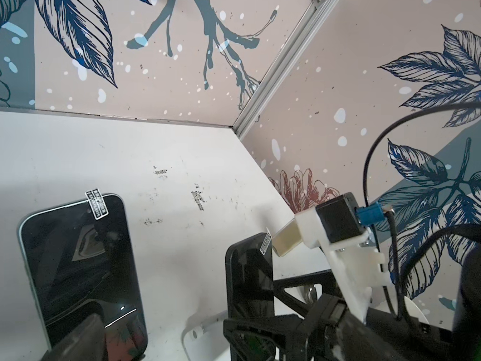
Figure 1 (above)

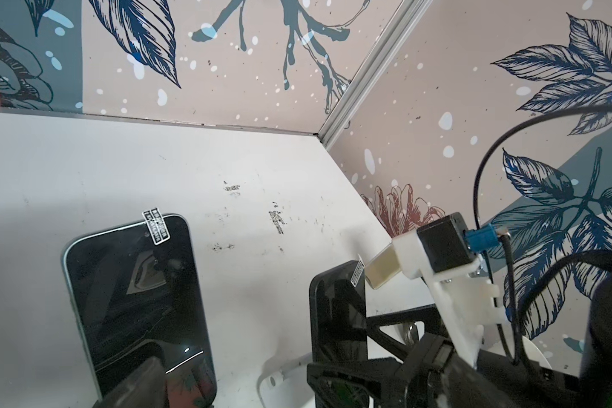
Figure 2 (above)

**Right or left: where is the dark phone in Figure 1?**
Left.

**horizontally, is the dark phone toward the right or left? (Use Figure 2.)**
Left.

